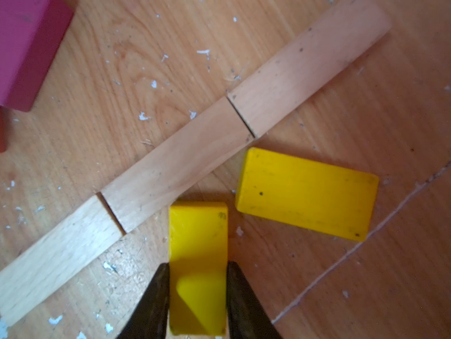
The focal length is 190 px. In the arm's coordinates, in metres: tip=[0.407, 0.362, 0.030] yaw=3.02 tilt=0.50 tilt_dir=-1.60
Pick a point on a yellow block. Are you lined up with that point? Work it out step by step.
Yellow block: at (197, 232)
Going straight down, the gripper lands at: (199, 273)
Offset right in the image ~ -0.002 m
Offset up in the image ~ 0.022 m
Image right, in the arm's axes = (cos(yaw), sin(yaw)) = (cos(3.02), sin(3.02)) = (-0.993, 0.121)
Image up, in the arm's axes = (-sin(yaw), cos(yaw)) = (-0.121, -0.993)
Move = offset right * image right + offset up * image up = -0.002 * (-0.993, 0.121) + 0.022 * (-0.121, -0.993) = (-0.001, -0.022) m
Target = tip + move = (0.407, 0.362) + (-0.001, -0.022) = (0.406, 0.340) m
Length of the move = sqrt((-0.001)**2 + (-0.022)**2) = 0.022 m
Lined up (within 0.02 m)? 0.022 >= 0.02, so no
